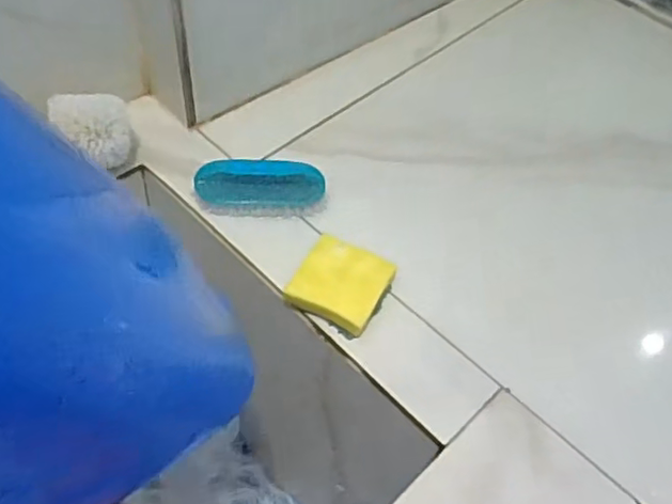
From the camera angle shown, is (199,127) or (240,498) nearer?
(199,127)

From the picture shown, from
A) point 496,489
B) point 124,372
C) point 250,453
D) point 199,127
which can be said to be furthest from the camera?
point 250,453

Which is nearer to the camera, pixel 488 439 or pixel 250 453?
pixel 488 439

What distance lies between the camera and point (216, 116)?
27.97 inches

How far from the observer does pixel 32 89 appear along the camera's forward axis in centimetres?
60.5

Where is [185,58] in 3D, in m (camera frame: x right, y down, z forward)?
(-0.145, -0.187, 0.638)

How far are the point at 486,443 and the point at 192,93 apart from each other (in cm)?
43.4

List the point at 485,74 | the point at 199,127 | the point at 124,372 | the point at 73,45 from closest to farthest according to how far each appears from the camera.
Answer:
the point at 124,372, the point at 73,45, the point at 199,127, the point at 485,74

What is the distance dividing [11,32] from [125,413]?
0.380m

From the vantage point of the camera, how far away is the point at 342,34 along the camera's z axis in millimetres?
783

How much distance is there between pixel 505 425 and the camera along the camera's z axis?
531 millimetres

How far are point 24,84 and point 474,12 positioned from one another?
0.564m

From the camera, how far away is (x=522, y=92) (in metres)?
0.781

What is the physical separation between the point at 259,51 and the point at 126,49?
0.444 ft

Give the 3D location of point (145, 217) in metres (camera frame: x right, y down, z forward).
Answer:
(-0.102, -0.019, 0.354)

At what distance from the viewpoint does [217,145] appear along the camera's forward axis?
27.13 inches

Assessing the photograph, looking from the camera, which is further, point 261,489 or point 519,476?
point 261,489

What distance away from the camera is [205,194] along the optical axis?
0.627 m

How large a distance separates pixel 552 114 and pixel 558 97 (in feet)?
0.101

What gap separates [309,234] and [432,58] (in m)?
0.317

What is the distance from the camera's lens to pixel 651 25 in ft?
2.870

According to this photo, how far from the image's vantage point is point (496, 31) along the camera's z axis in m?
0.847

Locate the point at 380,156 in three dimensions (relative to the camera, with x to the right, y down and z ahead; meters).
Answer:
(0.046, -0.099, 0.686)
